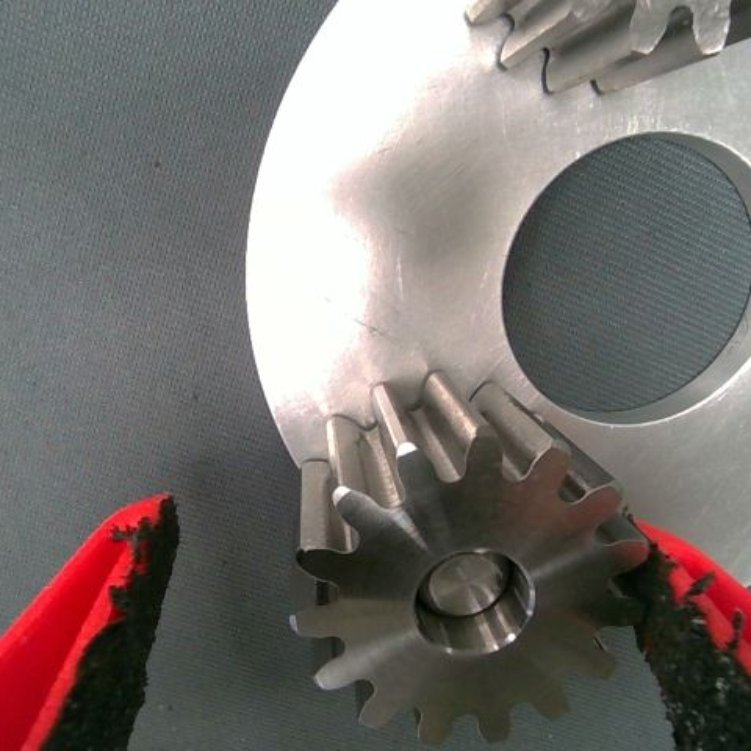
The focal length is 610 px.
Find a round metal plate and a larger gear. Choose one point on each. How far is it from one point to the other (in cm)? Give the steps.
Round metal plate: pixel (412, 152), depth ≈ 9.8 cm
Larger gear: pixel (471, 540), depth ≈ 8.2 cm
Offset in the image plane ≈ 5.8 cm
Depth offset = 9.8 − 8.2 = 1.6 cm
Total distance = √(offset in the image plane² + depth offset²) = √(5.8² + 1.6²) = 6.0 cm
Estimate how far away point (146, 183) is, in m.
0.105
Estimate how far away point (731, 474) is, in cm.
11.9
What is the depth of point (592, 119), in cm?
9.9
